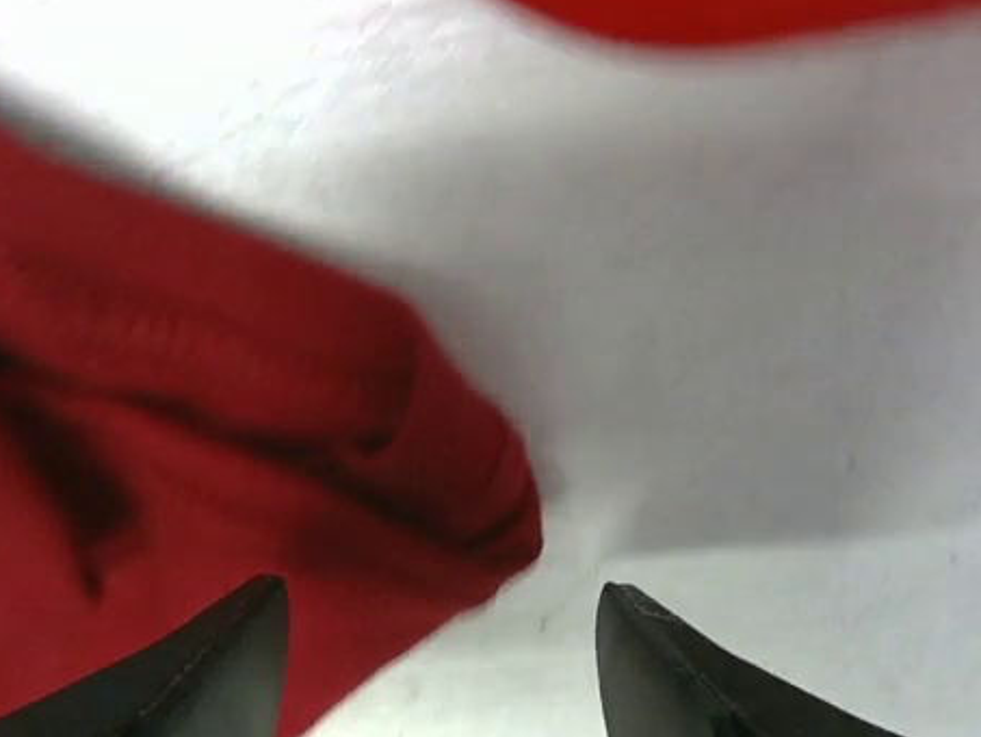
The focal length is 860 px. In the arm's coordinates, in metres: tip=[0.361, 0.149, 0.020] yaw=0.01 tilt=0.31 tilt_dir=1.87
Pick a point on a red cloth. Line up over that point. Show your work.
Red cloth: at (111, 408)
Going straight down, the gripper lands at: (442, 582)
Gap right in the picture ≈ -0.056 m
Gap up in the picture ≈ 0.032 m
Picture right, in the arm's axes = (cos(yaw), sin(yaw)) = (cos(0.01), sin(0.01)) = (1.000, 0.010)
Picture up, in the arm's axes = (-sin(yaw), cos(yaw)) = (-0.010, 1.000)
Move = gap right × picture right + gap up × picture up = -0.056 × (1.000, 0.010) + 0.032 × (-0.010, 1.000) = (-0.056, 0.031) m
Goal = tip + move = (0.361, 0.149) + (-0.056, 0.031) = (0.305, 0.180) m
Length of the move = √((-0.056)² + 0.031²) = 0.064 m
Lined up before the move (within 0.02 m)? 0.064 ≥ 0.02, so no
